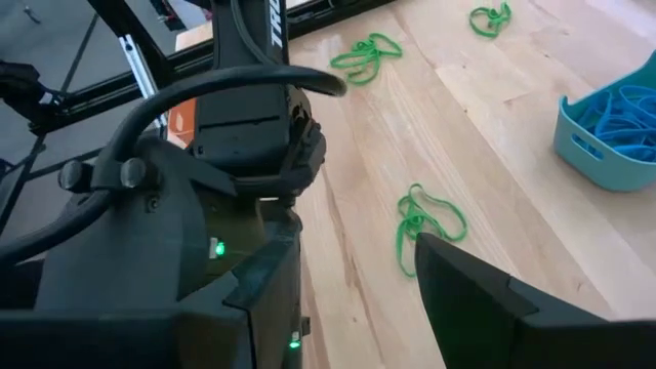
[INFO] the teal basket near (620, 173) fingertip range (centimetres): 30.2
